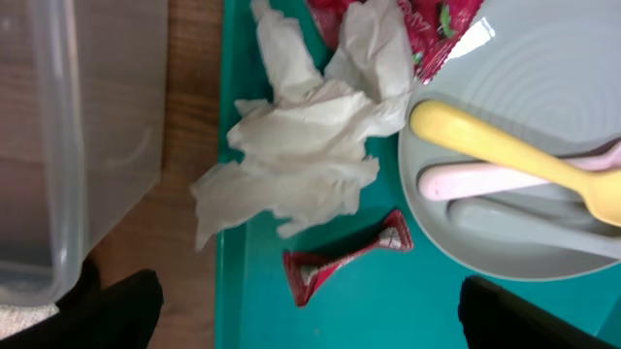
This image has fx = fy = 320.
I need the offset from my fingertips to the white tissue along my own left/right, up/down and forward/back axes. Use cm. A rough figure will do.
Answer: 0 centimetres to the left, 1 centimetre up and 6 centimetres forward
